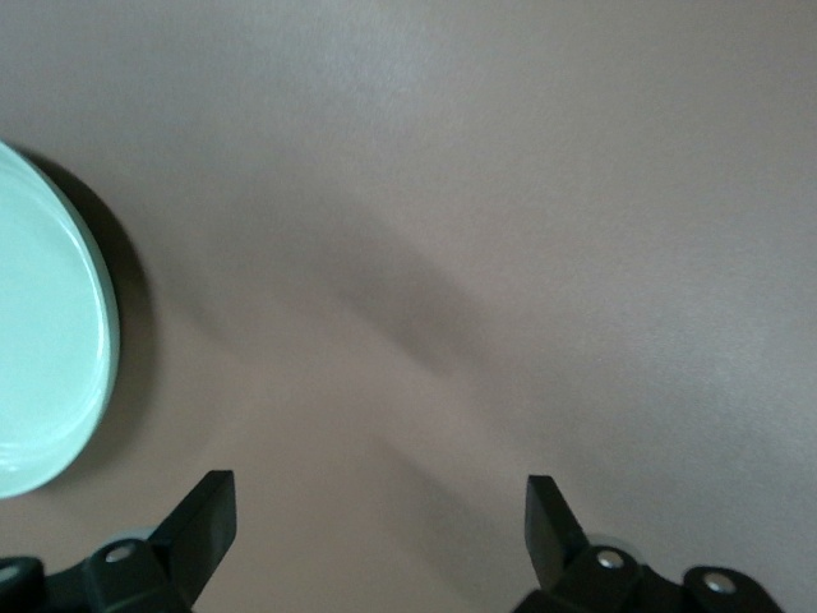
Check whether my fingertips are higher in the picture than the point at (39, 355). no
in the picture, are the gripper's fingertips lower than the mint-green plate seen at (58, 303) yes
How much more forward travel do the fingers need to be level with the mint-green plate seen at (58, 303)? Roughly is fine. about 4 inches
